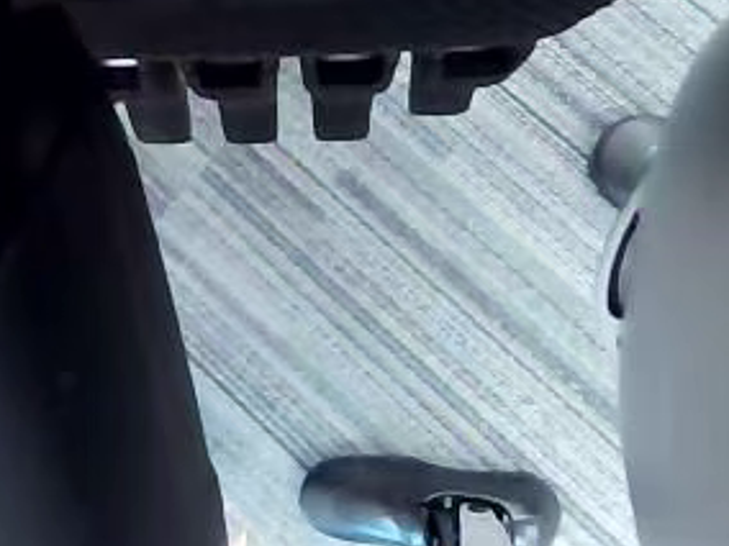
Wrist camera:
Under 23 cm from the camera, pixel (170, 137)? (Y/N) Y
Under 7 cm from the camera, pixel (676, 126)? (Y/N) N
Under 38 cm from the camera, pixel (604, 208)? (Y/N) N
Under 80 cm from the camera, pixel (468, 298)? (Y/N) Y
